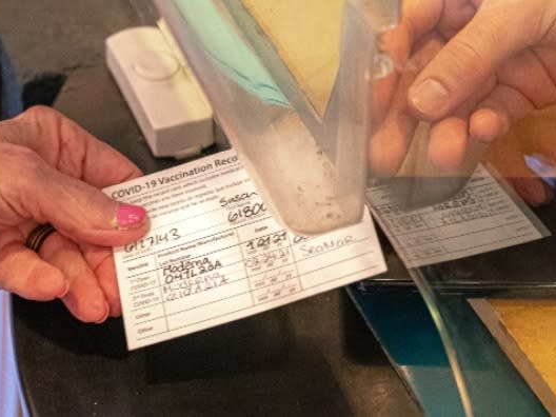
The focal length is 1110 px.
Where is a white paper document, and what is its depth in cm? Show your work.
Position in the image: (222, 254)
Endpoints: (115, 256), (378, 250)
Apparent span = √((378 - 115)² + (256 - 250)²) = 263 px
Real span ≈ 9.9 cm
Depth = focal length × real span / apparent span = 1110 × 9.9 / 263 = 41.8 cm
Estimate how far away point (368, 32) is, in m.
0.33
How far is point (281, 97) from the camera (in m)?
0.39
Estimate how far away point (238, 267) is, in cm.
41.4
